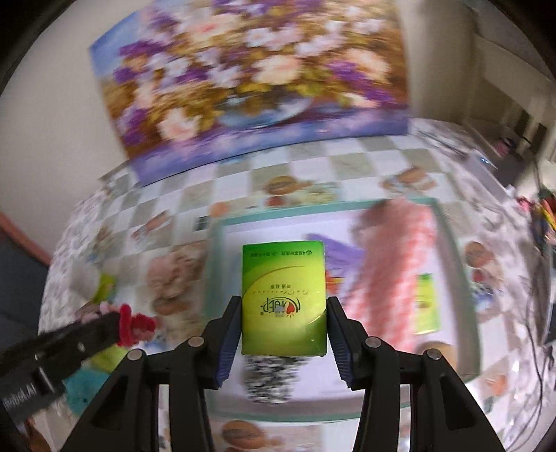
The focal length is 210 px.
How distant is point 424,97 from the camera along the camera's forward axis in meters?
0.326

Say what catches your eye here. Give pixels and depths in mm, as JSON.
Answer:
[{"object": "leopard-print cloth", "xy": [271, 376], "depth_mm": 173}, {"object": "toy", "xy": [136, 325], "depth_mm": 107}, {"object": "purple packet", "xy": [334, 247], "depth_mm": 229}, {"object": "green tissue pack", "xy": [284, 292], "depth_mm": 107}, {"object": "pink striped cloth", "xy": [393, 261], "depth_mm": 185}]

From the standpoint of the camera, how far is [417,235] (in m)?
0.172

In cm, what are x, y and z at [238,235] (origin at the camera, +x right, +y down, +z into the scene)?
(-5.7, -1.3, 27.7)

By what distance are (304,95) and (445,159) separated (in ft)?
0.914

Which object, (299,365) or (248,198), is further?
(248,198)

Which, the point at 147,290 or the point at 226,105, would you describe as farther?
the point at 226,105

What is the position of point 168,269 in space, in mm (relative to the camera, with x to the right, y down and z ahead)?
(-143, 31, 242)

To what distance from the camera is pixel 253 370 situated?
0.187 metres

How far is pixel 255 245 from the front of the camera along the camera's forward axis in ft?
0.384

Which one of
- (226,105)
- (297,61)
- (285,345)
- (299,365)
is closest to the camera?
(285,345)

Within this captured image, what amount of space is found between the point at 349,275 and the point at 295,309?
13.8cm

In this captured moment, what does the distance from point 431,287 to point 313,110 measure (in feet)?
1.047

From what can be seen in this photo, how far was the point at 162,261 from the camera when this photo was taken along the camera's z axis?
24.5cm

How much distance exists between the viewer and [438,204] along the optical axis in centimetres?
21.8

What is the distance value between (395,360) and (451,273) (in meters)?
0.209

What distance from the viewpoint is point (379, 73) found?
0.250 meters

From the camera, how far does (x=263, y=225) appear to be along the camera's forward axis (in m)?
0.270
